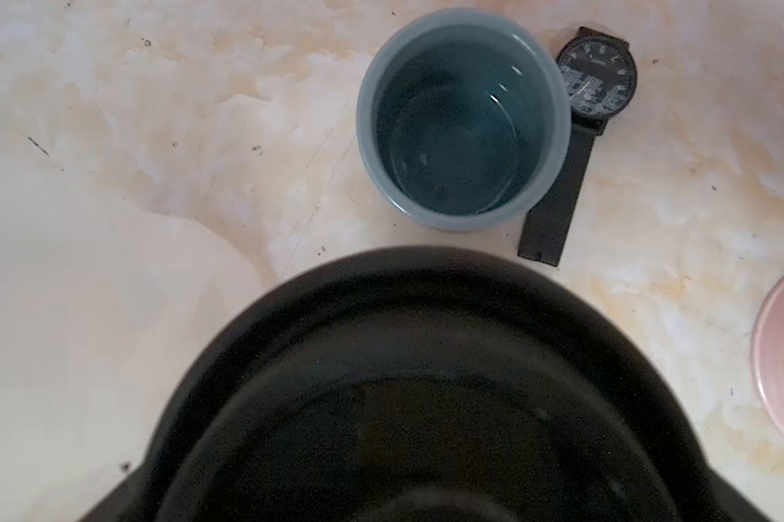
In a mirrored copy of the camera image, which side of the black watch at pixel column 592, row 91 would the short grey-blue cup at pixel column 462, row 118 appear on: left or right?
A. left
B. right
B.

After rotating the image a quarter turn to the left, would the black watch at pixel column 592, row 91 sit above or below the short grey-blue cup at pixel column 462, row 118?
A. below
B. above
B.

